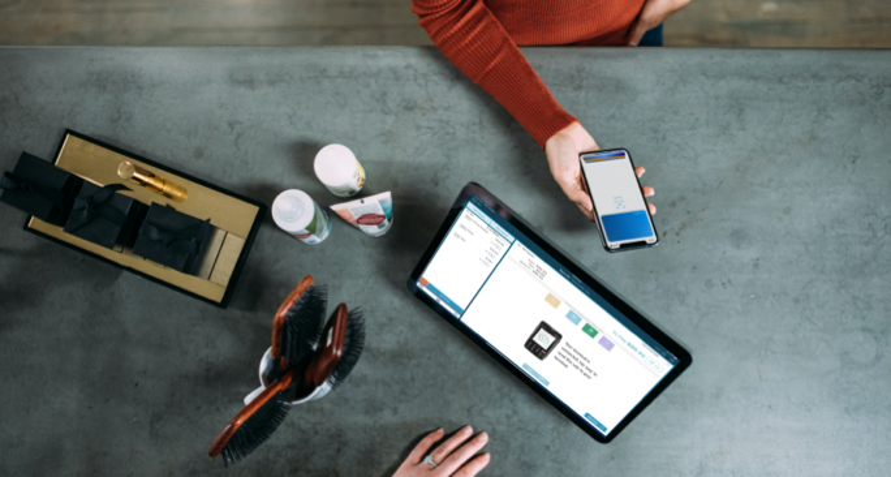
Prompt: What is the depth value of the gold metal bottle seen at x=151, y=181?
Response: Close to 0.717 m.

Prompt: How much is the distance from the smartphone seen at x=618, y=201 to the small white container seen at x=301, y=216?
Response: I get 0.429 m.

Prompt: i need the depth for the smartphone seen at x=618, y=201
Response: Looks like 0.713 m.

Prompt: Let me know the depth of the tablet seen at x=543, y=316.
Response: It's 0.648 m away.

